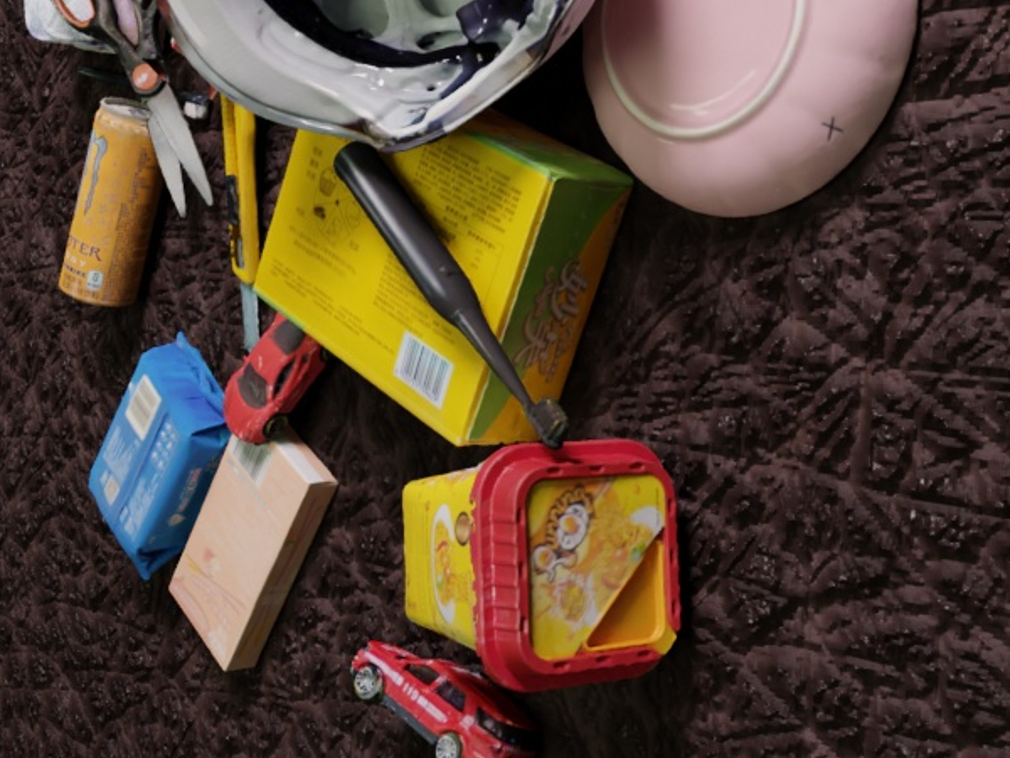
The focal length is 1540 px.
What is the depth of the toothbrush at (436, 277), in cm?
78.3
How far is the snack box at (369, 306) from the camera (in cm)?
86.8
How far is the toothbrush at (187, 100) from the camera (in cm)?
115.5
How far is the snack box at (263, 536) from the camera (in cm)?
101.8
